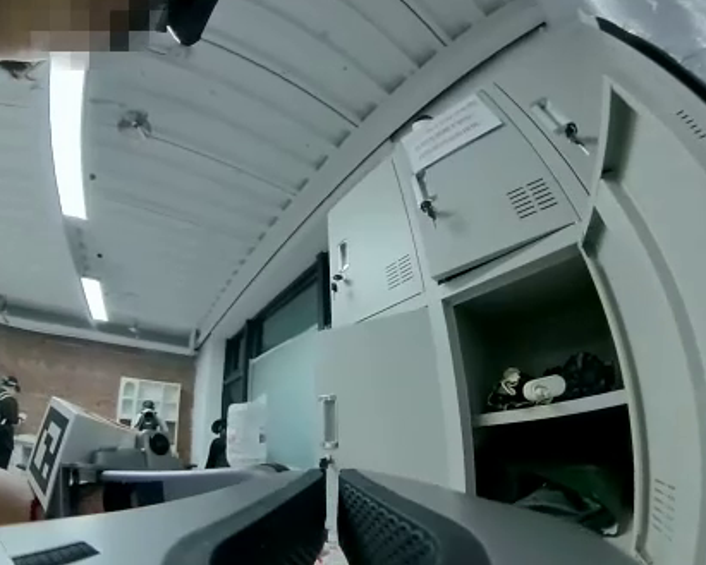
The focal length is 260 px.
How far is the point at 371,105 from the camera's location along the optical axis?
1.50 meters

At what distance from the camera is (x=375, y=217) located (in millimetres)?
693

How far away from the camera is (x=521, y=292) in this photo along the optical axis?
1.503 ft

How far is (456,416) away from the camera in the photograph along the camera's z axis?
1.197 ft

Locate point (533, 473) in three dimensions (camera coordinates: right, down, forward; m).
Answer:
(0.318, 0.305, 0.318)

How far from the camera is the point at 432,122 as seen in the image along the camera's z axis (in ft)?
1.94

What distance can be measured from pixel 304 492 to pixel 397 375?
0.40m

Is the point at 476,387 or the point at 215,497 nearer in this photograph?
the point at 215,497

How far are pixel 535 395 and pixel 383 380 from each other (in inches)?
10.13

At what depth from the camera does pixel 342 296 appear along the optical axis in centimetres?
68.4

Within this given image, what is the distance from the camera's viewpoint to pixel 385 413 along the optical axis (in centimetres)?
42.3

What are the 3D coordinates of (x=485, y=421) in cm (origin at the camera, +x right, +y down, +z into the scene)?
(22.9, 22.5, 37.3)

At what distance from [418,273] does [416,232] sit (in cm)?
9.9

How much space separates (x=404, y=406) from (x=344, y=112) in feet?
5.54

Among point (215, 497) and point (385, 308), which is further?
point (385, 308)

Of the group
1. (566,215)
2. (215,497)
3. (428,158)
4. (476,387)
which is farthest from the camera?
(428,158)

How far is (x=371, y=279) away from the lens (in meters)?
0.63

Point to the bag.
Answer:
(569, 502)
